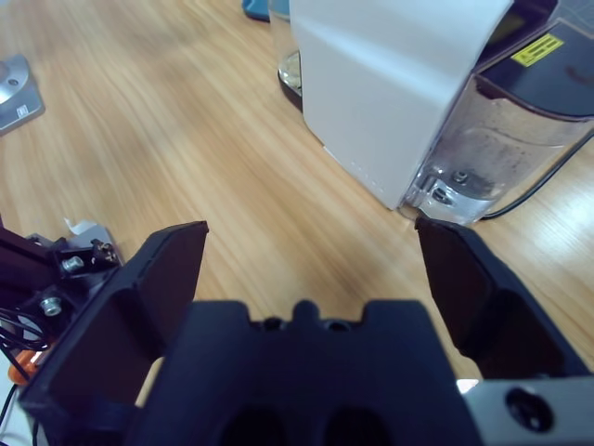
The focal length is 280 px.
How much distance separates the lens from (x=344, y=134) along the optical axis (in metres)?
0.299

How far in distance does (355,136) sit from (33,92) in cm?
49.4

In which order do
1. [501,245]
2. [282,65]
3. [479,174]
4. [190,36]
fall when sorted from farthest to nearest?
1. [190,36]
2. [282,65]
3. [501,245]
4. [479,174]

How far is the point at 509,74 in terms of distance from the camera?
0.159 metres

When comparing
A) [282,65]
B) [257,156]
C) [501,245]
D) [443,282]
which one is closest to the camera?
[443,282]

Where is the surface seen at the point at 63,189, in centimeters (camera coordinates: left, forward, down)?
(30.0, 33.8, -5.9)

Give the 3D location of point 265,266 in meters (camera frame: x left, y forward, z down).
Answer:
(0.041, 0.289, 0.031)

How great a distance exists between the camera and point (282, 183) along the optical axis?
33.3 cm

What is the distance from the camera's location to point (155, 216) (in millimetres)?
318

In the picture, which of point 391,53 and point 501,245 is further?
point 501,245

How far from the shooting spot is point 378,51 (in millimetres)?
204

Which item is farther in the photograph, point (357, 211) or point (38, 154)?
point (38, 154)

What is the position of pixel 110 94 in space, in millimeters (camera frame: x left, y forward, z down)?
(291, 409, -213)

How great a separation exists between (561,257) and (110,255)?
46.6cm

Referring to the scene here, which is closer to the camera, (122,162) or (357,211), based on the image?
(357,211)

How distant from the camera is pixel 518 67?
0.531 feet

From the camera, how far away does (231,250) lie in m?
0.298

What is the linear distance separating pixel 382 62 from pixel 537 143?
0.118 m

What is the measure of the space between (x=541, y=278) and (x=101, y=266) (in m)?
0.441

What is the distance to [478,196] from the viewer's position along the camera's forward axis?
227mm

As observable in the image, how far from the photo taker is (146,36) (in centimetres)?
46.8

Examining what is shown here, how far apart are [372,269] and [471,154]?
137 mm

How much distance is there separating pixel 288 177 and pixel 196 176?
0.114m
